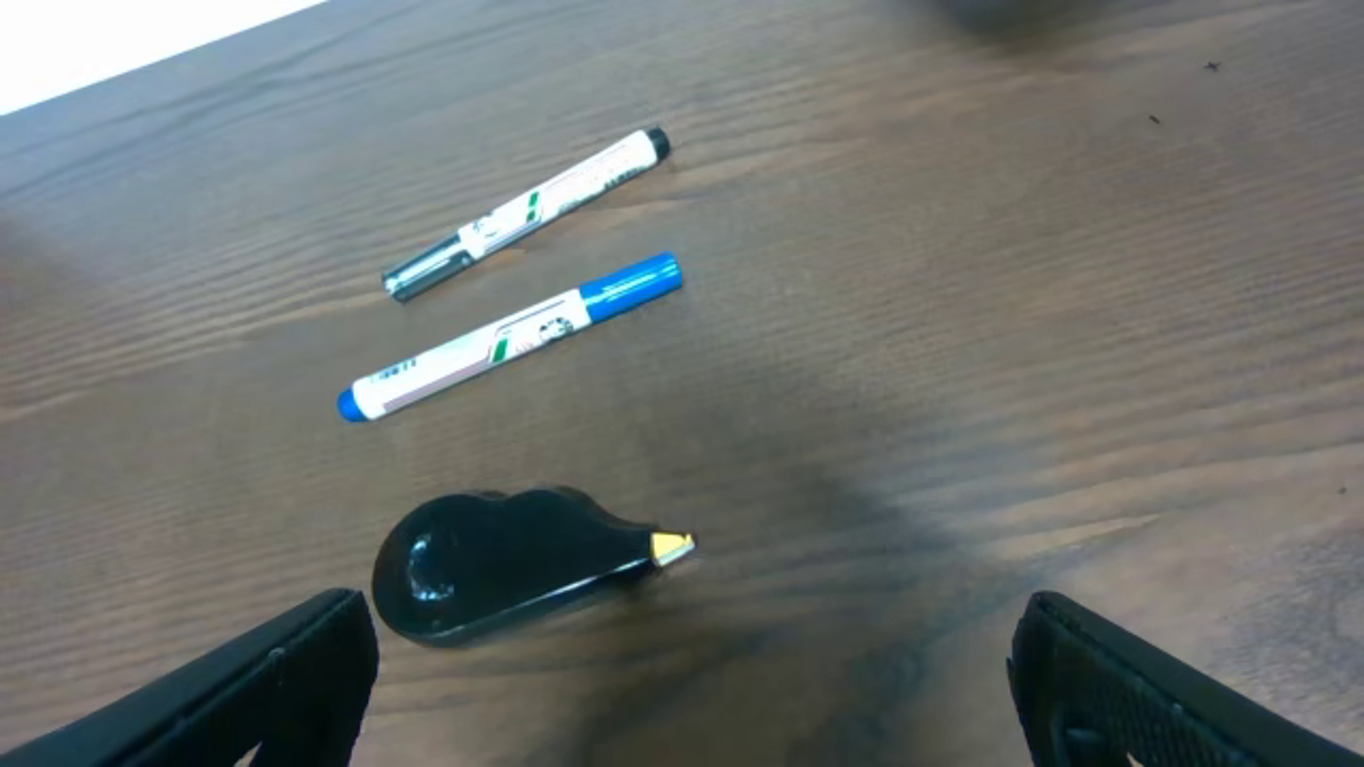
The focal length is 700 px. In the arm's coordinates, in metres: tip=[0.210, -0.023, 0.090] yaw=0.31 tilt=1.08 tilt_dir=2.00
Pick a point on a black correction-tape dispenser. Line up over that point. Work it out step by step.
Black correction-tape dispenser: at (491, 557)
Spot straight below the gripper: (771, 738)
Gap right in the picture ~ -0.078 m
Gap up in the picture ~ 0.049 m
Picture right, in the arm's axes = (cos(yaw), sin(yaw)) = (cos(0.31), sin(0.31)) = (0.952, 0.305)
Picture up, in the arm's axes = (-sin(yaw), cos(yaw)) = (-0.305, 0.952)
Move = gap right * picture right + gap up * picture up = -0.078 * (0.952, 0.305) + 0.049 * (-0.305, 0.952) = (-0.089, 0.023) m
Goal = tip + move = (0.210, -0.023) + (-0.089, 0.023) = (0.121, 0.000) m
Length of the move = sqrt((-0.089)**2 + 0.023**2) = 0.092 m
Lined up before the move (within 0.02 m)? 0.092 >= 0.02, so no
